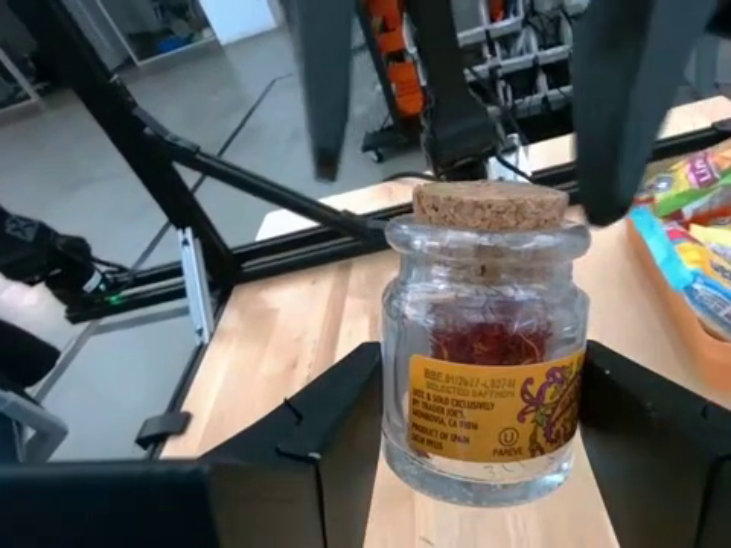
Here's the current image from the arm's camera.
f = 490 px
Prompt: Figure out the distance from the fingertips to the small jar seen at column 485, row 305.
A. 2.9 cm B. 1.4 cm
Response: A

